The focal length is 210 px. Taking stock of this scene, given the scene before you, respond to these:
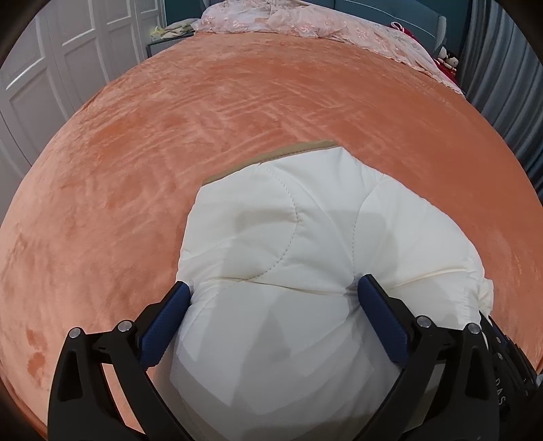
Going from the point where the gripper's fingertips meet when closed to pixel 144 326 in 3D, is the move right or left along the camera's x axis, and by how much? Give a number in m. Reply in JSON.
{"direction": "left", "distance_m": 0.051}

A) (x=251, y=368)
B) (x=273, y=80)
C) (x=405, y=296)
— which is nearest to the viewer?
(x=251, y=368)

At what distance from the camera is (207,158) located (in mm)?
206

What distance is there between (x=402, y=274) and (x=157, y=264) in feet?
0.56

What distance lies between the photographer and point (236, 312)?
0.09 meters

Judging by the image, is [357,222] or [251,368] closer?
[251,368]

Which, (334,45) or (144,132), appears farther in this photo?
(334,45)

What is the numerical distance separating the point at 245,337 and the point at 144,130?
290 mm

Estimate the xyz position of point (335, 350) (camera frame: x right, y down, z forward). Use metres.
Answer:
(0.031, 0.063, 0.084)

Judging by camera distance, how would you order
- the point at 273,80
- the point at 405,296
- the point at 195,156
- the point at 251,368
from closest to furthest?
the point at 251,368
the point at 405,296
the point at 195,156
the point at 273,80

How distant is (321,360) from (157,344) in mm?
73

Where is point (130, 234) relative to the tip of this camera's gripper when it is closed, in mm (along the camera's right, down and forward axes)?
(-124, -21, 22)

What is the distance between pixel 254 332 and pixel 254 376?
2.1 cm

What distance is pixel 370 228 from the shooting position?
11.4cm

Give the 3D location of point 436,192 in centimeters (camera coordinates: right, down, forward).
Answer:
(20.6, -3.4, 20.0)

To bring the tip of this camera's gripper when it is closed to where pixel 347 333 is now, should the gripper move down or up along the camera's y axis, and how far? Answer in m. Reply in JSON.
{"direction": "down", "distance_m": 0.023}

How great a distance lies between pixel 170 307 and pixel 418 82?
0.97m

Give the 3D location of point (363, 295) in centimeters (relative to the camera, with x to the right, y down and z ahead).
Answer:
(4.8, 4.0, 9.7)

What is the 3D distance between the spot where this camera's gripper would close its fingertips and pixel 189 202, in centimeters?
10.0

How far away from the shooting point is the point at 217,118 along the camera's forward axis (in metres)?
0.25

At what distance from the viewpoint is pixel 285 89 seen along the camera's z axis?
310mm

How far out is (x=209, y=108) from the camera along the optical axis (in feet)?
0.87

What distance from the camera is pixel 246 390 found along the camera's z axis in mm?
68

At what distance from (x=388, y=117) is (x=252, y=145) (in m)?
0.25

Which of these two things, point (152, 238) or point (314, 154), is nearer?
point (314, 154)

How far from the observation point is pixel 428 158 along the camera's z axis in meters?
0.24

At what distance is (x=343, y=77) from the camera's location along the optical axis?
0.38m
